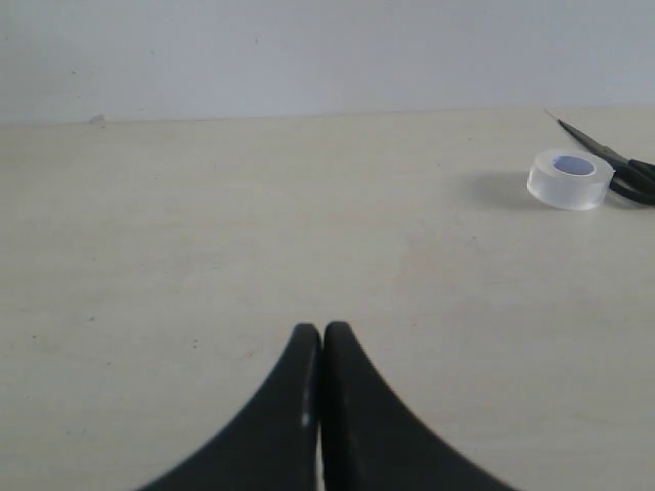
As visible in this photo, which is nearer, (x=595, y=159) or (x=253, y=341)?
(x=253, y=341)

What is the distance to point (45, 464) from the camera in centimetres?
27.2

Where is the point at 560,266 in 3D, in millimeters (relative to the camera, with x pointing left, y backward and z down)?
(-186, -403, 34)

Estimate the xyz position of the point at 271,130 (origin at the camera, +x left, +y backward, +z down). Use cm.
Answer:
(6.7, -62.7, -11.6)

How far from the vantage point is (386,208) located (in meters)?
0.478

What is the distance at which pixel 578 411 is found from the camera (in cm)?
29.5

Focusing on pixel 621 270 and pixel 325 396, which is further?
pixel 621 270

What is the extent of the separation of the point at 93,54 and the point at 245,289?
389 millimetres

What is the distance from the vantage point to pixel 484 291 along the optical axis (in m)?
0.380

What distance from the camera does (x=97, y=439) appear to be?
284 mm

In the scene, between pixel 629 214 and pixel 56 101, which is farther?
pixel 56 101

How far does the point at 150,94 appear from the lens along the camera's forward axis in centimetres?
62.9

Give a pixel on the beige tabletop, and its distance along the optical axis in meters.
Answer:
(204, 225), 0.459 meters

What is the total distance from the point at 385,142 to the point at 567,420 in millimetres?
375

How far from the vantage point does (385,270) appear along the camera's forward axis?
0.402 metres

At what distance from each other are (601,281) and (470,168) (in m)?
0.193

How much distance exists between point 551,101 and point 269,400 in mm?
687

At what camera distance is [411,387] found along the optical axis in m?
0.310
